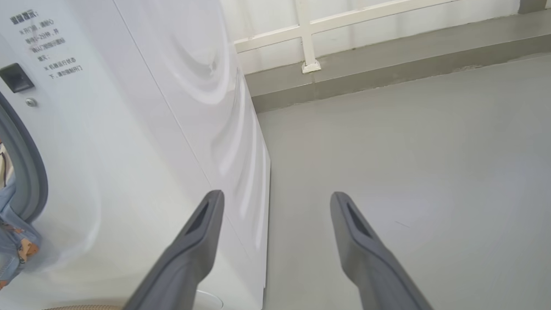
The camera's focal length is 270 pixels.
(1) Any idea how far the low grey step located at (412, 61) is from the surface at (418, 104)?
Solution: about 179 mm
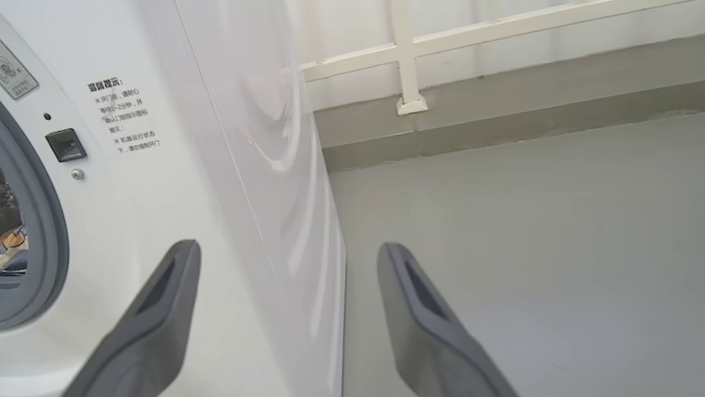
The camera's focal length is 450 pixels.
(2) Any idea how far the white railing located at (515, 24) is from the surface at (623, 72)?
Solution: about 280 mm
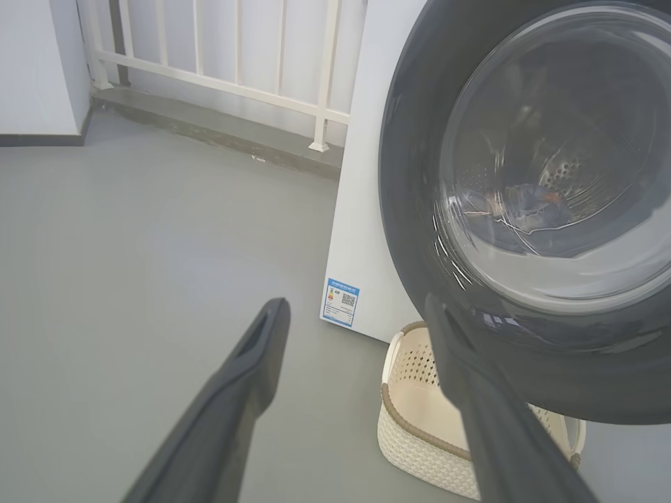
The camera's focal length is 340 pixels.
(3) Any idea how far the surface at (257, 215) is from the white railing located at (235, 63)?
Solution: about 603 mm
